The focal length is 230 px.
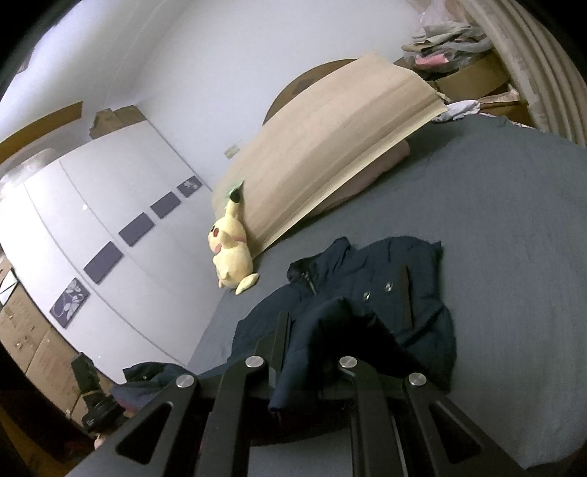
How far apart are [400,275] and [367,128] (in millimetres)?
520

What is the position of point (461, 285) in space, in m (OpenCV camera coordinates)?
(0.242, 0.042, 0.264)

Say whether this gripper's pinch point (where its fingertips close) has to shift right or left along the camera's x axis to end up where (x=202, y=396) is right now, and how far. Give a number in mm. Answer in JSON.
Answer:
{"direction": "left", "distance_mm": 35}

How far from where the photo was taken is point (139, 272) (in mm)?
1291

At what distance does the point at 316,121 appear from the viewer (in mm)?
704

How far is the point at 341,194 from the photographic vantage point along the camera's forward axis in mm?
802

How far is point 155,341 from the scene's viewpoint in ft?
3.911

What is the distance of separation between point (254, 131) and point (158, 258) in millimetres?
1332

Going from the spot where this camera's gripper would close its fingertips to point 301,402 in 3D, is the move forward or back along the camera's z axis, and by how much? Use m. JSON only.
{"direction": "back", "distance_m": 0.062}

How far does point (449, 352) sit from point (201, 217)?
6.890 ft

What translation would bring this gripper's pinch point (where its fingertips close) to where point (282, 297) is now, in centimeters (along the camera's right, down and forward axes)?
(-3.5, 6.4, 42.4)

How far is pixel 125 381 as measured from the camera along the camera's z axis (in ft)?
2.958

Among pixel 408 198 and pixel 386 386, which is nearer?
pixel 386 386

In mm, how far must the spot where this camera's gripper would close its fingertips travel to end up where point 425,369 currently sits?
195

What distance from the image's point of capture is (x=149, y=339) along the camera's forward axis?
1163mm

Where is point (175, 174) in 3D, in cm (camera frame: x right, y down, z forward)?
(-116.6, -79.5, 185.4)

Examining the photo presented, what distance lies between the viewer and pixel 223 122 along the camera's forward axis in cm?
173.4

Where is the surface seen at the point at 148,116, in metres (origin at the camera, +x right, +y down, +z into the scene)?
(-1.612, -1.530, 1.695)

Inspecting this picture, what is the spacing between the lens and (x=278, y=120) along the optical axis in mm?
846

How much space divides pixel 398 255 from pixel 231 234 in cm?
65.6

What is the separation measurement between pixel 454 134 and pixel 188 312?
6.130 ft

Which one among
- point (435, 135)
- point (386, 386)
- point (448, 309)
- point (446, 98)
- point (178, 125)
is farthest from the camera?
point (178, 125)

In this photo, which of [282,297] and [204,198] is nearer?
[282,297]

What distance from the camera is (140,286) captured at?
1.258 meters

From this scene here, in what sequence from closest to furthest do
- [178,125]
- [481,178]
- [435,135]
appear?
[481,178]
[435,135]
[178,125]

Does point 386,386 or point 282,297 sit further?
point 282,297

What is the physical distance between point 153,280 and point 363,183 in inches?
57.30
